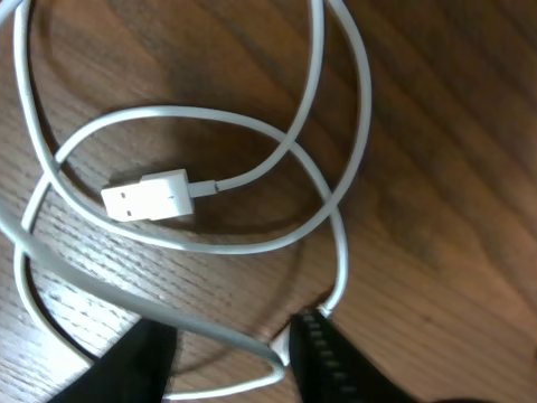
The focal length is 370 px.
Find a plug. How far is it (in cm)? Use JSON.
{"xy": [156, 199], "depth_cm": 11.2}
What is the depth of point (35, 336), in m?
0.127
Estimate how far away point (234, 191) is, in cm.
11.8
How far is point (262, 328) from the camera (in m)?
0.134
